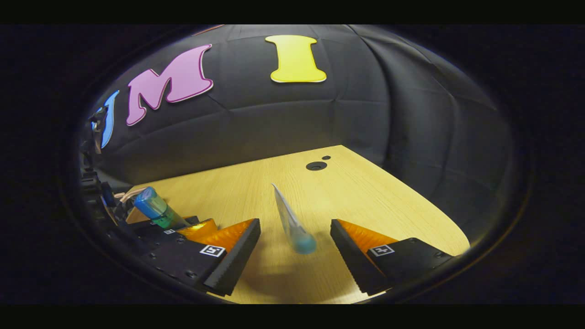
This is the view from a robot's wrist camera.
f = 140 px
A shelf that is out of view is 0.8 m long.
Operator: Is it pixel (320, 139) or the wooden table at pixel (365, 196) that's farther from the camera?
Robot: pixel (320, 139)
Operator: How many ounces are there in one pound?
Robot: 16 ounces
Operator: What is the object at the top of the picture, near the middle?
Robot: It is a large yellow letter I.
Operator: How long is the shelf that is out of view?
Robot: 0.8 m
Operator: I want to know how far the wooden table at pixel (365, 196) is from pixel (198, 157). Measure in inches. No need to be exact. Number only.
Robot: 20
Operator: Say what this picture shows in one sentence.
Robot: A gripper's two jaws reach over a wooden table towards a thin pointed object, with colourful letters on dark fabric behind.
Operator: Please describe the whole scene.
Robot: A fisheye view shows a gripper with black and orange jaws over a light wooden table, with a thin pointed object with a blurry teal end between them. Behind the table hangs dark fabric with large colourful letters on it, including a pink M and a yellow I. A blue and green object is near the left jaw.
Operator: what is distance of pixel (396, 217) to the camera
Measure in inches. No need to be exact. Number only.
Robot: 6
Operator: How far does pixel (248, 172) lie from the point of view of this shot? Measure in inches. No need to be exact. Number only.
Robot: 15
